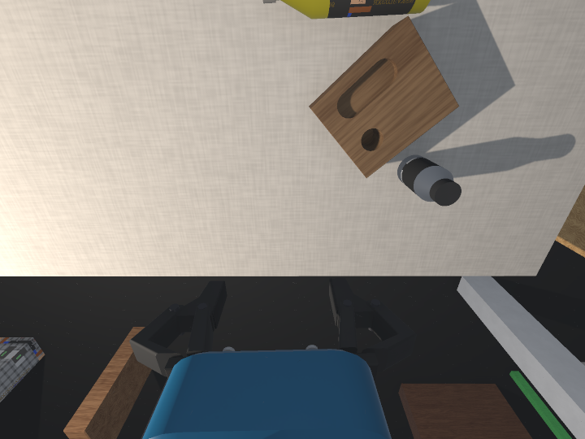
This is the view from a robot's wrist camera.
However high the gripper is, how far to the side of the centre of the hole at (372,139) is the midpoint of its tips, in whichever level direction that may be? Roughly 12.1 cm.
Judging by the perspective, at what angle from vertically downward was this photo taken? Roughly 27 deg.
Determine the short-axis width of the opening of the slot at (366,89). Roughly 3.0 cm.
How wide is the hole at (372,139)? Roughly 2.8 cm.
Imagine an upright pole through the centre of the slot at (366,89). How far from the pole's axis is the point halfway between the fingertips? Roughly 14.5 cm.
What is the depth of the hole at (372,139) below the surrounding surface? Roughly 4.6 cm.
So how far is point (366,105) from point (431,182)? Roughly 12.2 cm.
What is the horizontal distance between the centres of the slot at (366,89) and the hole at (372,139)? Roughly 5.8 cm.
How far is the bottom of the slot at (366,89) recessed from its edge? Roughly 1.0 cm.
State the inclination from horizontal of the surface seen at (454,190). Roughly 0 deg.
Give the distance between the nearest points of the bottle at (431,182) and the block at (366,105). Roughly 3.4 cm.
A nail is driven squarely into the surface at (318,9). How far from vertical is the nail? Roughly 61 deg.
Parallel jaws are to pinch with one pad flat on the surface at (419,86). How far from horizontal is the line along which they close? Roughly 90 deg.
